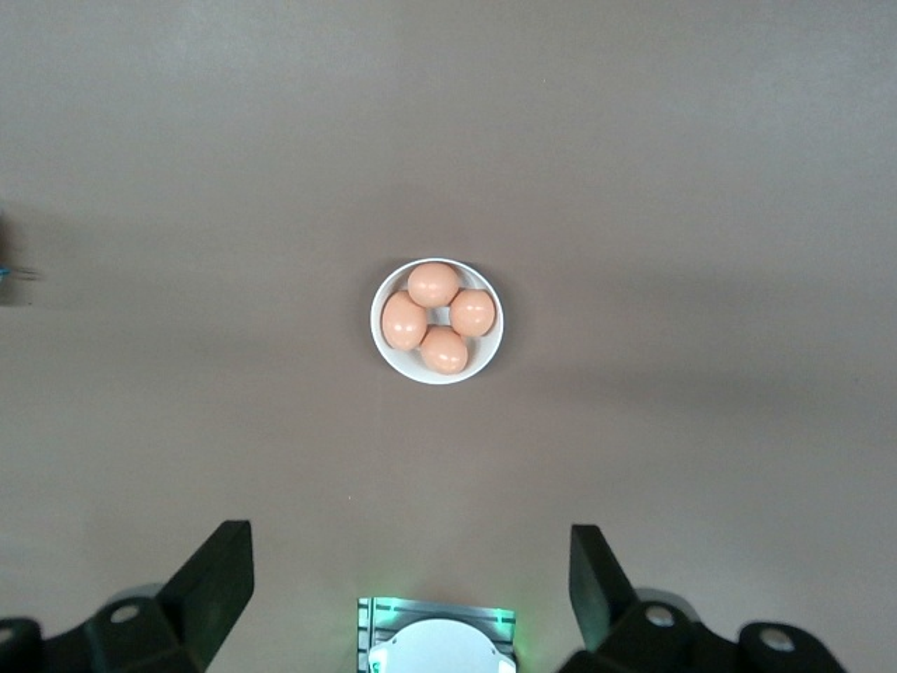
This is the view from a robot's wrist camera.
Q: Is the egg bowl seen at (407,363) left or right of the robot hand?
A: Left for the egg bowl seen at (407,363).
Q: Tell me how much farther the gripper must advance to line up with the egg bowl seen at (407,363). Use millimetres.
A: About 350 millimetres, forward only.
